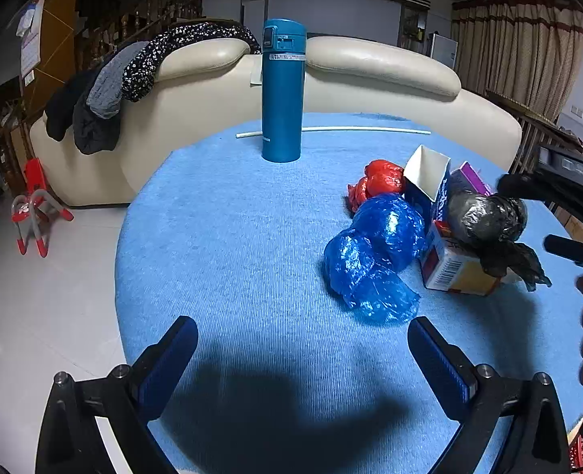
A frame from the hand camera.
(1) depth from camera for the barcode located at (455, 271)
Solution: 18.0 cm
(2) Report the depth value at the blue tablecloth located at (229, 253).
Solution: 23.3 cm
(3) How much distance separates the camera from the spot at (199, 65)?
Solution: 61.8 cm
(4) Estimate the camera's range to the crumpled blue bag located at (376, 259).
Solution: 17.8 cm
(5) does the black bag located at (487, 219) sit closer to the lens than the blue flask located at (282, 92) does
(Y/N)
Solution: Y
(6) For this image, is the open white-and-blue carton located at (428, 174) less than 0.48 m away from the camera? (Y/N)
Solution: Y
